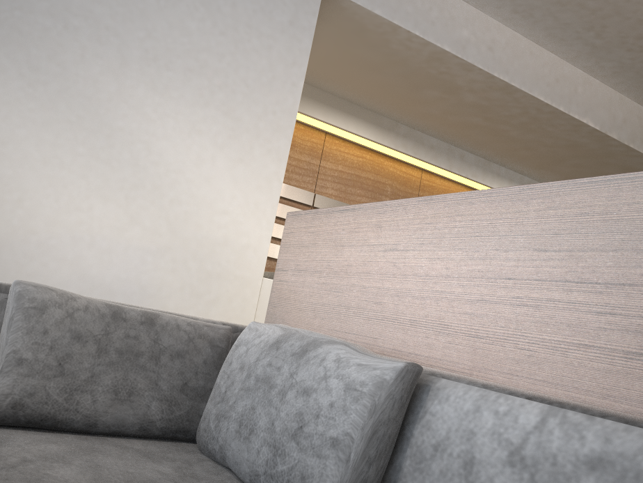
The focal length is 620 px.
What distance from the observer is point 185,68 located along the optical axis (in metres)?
2.41

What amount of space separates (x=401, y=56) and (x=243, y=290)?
164 cm

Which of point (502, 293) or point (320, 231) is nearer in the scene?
point (502, 293)

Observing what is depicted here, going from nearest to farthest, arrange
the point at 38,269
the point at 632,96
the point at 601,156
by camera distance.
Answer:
the point at 38,269 < the point at 632,96 < the point at 601,156

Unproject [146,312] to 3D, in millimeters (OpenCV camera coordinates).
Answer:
(-431, 173, 1540)

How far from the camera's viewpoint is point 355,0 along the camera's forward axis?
285 cm

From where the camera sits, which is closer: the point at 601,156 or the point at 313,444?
the point at 313,444

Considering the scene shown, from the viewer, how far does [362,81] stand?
376cm

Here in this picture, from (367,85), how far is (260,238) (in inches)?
65.4

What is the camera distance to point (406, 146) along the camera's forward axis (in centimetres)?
442

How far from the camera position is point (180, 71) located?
2402 millimetres

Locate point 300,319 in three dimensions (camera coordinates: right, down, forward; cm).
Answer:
(-6, 22, 181)

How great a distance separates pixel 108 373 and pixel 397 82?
2.76 meters

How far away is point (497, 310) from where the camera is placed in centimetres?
120

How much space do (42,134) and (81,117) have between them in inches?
5.9

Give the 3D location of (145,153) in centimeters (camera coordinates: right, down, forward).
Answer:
(-67, -33, 233)

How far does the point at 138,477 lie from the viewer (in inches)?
44.6

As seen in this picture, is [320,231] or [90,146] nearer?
[320,231]

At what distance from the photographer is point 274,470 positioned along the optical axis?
3.69 ft

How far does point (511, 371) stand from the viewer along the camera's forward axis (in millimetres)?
1144

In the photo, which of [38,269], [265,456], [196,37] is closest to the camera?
[265,456]

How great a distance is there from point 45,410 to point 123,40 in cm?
148

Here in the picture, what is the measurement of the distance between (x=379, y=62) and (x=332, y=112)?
70cm
